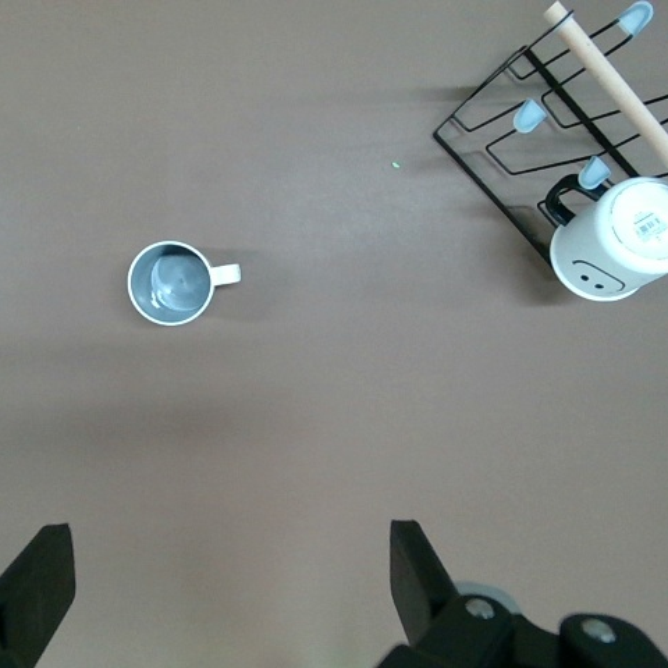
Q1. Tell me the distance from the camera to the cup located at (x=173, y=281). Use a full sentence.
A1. Looking through the camera, the cup located at (x=173, y=281) is about 607 mm away.

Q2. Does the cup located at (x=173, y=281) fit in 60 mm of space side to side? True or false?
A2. False.

